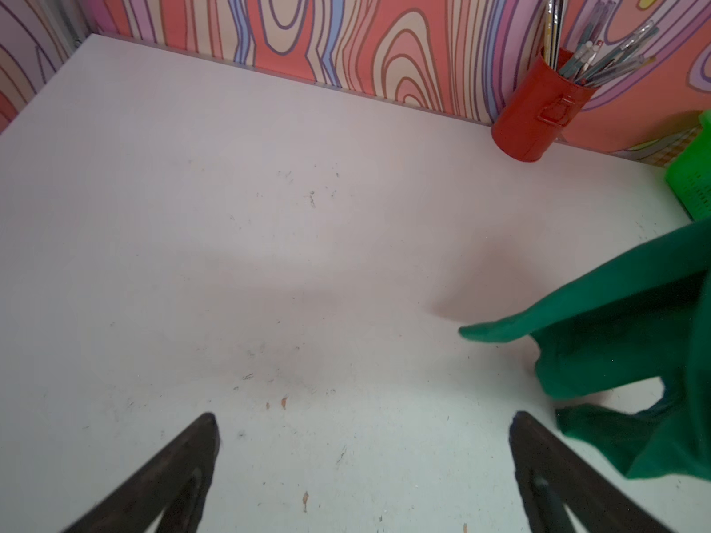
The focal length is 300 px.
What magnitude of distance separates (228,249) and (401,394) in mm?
204

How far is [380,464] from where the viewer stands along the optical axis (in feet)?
0.767

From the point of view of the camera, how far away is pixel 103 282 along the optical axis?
0.257 meters

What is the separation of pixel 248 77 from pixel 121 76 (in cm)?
14.9

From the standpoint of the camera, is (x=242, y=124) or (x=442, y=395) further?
(x=242, y=124)

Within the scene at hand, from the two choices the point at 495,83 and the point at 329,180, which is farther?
the point at 495,83

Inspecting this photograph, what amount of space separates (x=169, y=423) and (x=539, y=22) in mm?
610

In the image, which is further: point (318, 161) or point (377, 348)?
point (318, 161)

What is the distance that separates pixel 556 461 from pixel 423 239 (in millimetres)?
287

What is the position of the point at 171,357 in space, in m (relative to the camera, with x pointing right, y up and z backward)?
(-0.145, -0.067, -0.241)

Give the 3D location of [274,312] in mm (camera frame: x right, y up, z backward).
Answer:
(-73, -39, -273)

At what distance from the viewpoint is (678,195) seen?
49.8cm

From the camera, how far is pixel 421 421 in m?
0.254

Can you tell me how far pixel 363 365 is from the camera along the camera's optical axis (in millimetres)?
266

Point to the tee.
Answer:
[673, 345]

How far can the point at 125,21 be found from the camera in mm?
420

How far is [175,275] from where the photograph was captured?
0.892 feet

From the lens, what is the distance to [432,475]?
0.237 m
